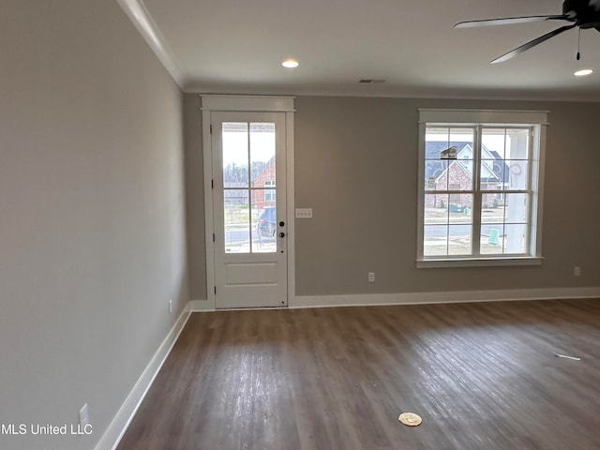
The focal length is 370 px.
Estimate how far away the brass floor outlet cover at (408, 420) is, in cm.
227.3
